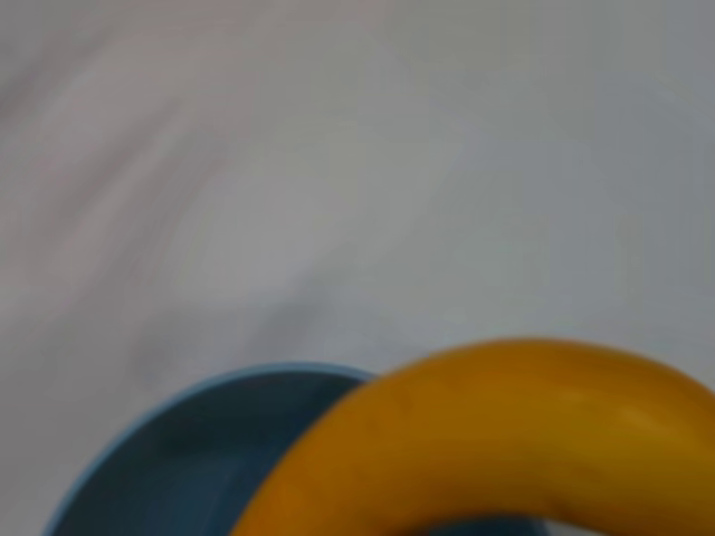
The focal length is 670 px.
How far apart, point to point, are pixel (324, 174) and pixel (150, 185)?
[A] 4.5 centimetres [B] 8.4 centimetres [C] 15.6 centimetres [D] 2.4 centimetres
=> B
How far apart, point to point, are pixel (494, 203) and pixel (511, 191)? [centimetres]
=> 0.9 centimetres
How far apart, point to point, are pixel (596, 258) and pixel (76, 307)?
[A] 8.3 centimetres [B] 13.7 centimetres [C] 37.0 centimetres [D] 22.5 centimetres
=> D
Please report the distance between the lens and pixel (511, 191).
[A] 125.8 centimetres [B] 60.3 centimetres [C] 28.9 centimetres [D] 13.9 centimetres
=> C
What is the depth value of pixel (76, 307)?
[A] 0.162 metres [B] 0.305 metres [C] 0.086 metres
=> B
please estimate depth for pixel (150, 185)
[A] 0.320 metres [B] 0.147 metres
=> A
